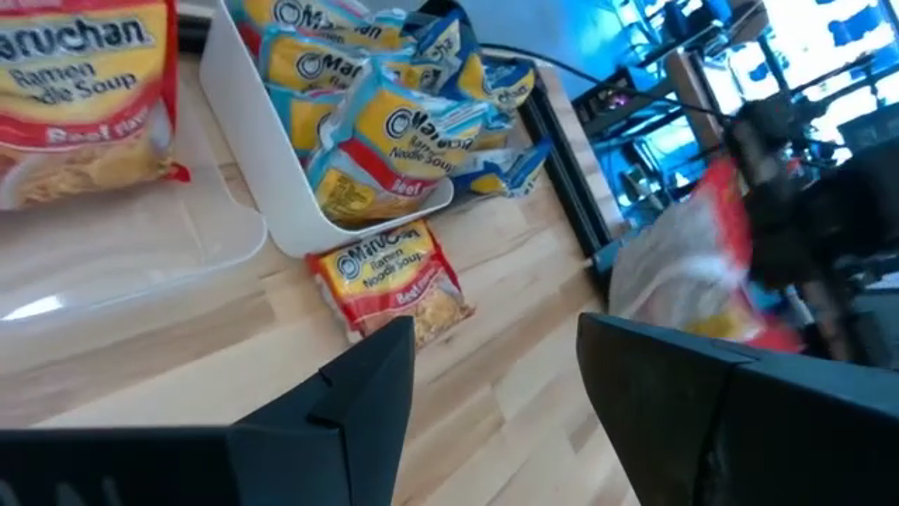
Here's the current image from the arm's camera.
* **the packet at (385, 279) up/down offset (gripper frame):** Down: 9.2 centimeters.
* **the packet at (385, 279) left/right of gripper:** Left.
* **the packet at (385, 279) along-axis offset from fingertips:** 25.7 centimeters.
